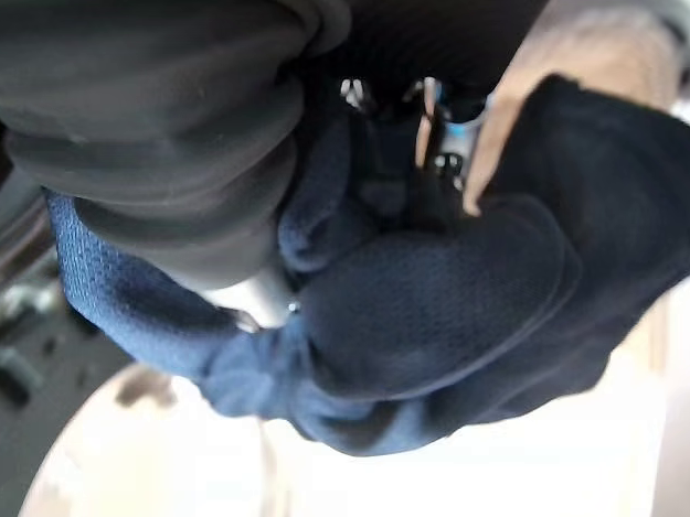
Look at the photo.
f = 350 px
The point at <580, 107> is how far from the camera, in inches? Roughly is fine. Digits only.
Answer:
3
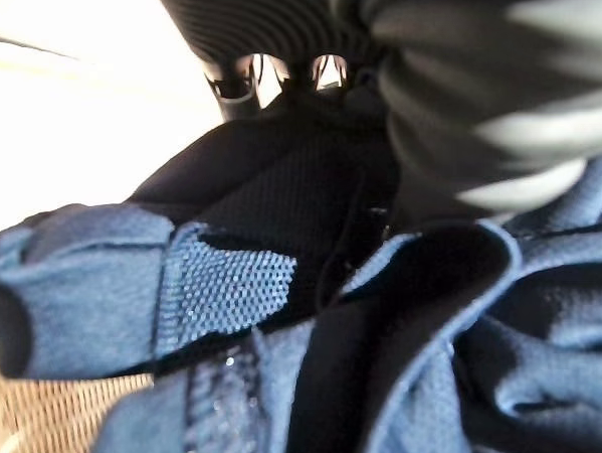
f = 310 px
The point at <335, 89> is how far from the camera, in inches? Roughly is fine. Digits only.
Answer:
4
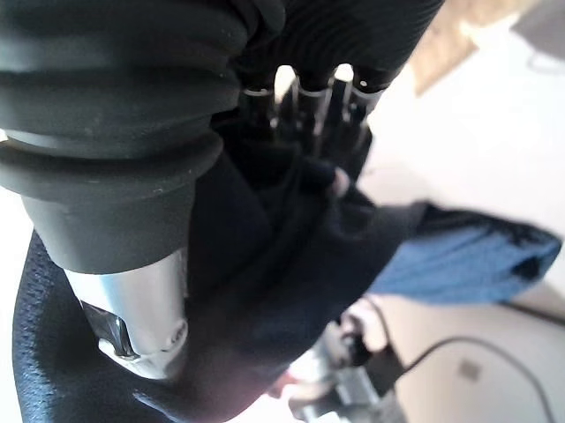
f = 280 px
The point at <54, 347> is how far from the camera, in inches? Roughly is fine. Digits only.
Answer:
3
